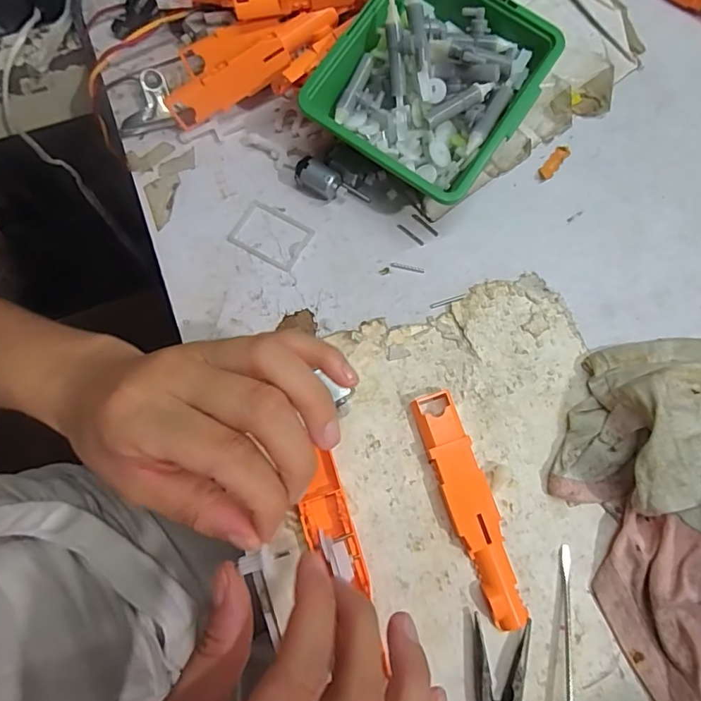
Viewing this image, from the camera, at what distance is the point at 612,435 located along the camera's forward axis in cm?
25.5

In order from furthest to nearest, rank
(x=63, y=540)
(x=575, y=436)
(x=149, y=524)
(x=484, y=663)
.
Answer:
(x=149, y=524)
(x=63, y=540)
(x=575, y=436)
(x=484, y=663)

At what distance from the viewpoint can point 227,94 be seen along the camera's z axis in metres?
0.307

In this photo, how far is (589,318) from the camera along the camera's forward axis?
0.923 feet

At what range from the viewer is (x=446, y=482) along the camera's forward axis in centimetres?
25.4

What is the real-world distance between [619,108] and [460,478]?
0.894ft

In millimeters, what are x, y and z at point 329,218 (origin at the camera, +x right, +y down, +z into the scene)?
(-12, -83, 306)

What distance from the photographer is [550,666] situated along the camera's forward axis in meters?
0.241

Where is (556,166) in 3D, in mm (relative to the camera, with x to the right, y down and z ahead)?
(137, -122, 307)

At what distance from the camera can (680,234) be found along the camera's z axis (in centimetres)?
29.0

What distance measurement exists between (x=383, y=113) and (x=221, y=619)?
0.892 feet

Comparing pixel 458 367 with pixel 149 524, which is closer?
pixel 458 367

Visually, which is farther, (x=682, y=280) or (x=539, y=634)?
(x=682, y=280)

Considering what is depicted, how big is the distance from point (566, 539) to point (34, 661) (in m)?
0.295

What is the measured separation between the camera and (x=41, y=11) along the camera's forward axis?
373 millimetres

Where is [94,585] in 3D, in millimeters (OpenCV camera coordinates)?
(-161, 149, 337)

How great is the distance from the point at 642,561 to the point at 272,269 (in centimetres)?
25.4

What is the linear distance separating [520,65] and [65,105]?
34.1cm

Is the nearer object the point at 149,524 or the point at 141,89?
the point at 141,89

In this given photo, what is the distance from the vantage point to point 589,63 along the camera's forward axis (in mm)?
322

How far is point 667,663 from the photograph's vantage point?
23.3cm

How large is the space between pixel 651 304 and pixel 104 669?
0.387 meters

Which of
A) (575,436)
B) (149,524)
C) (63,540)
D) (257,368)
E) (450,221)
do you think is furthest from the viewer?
(149,524)
